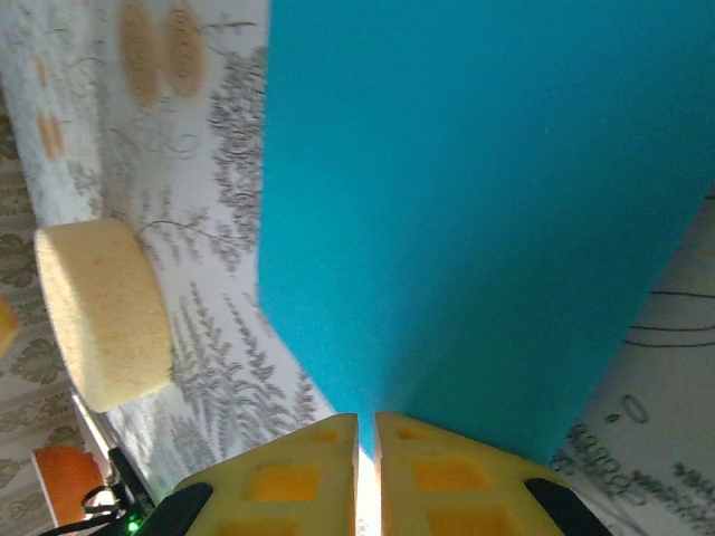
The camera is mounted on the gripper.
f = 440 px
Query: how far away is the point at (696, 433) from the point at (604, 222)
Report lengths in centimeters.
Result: ~3.3 cm
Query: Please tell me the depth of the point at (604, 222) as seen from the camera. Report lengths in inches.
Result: ~2.5 in
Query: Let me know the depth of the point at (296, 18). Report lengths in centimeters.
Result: ~9.9 cm
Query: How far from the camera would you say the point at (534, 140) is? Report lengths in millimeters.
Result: ~68 mm
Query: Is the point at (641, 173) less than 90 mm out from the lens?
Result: Yes
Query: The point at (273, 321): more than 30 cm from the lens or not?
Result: No
